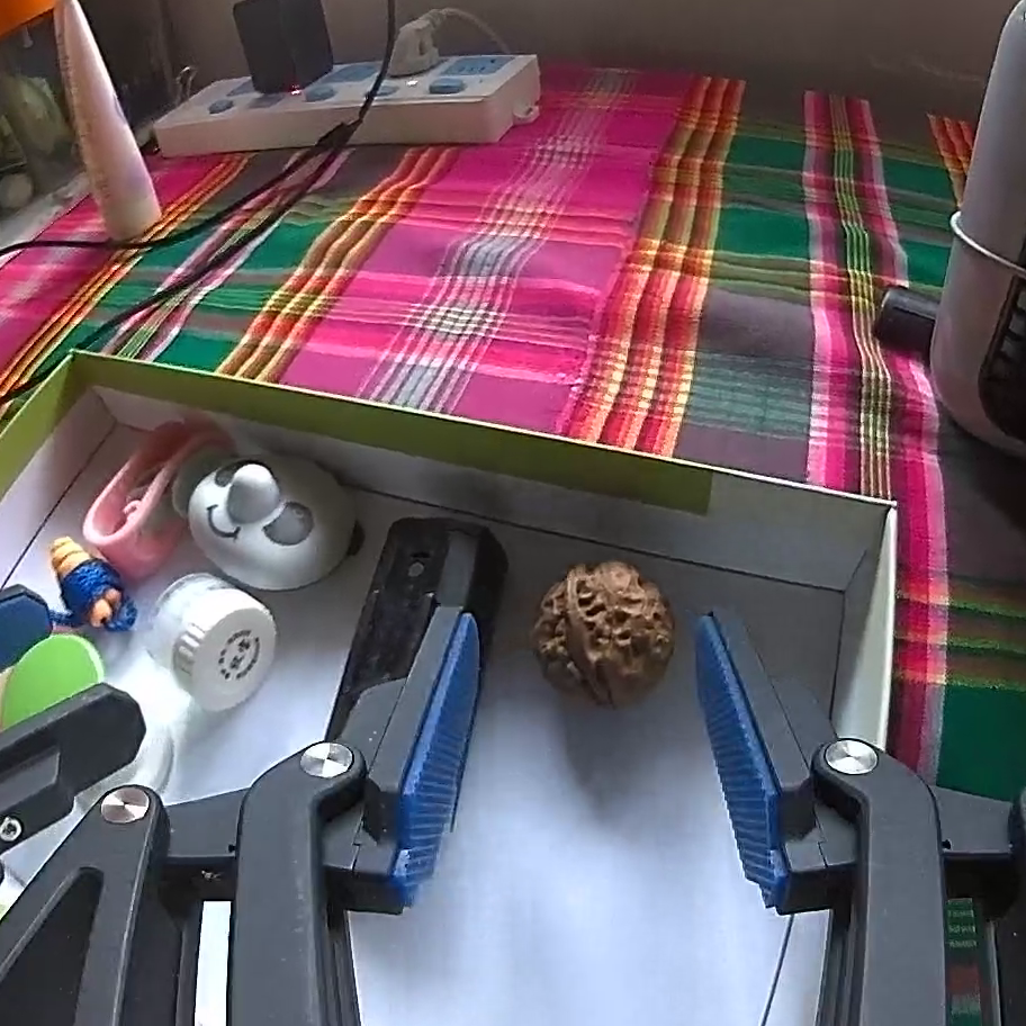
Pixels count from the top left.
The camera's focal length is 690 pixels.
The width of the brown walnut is 1.1 in.
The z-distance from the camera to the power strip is 12.0 in.
